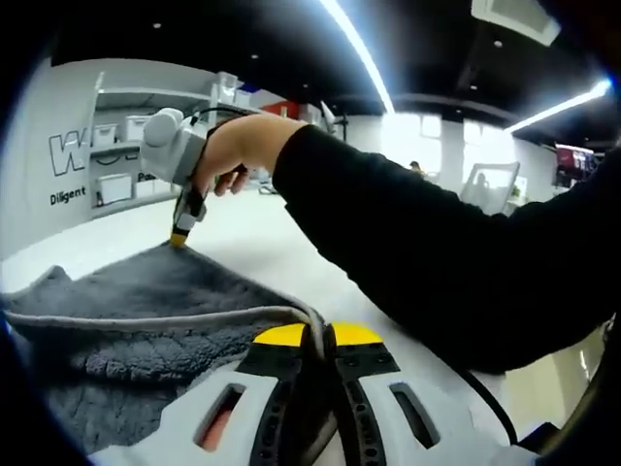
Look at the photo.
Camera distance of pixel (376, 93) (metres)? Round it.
3.86 m, roughly.
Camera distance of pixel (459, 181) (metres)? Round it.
4.29 m, roughly.
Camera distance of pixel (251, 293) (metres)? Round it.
0.18 m, roughly.
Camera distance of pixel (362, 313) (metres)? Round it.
0.18 m, roughly.
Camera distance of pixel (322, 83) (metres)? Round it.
3.52 m, roughly.
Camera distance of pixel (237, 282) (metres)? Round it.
0.20 m, roughly.
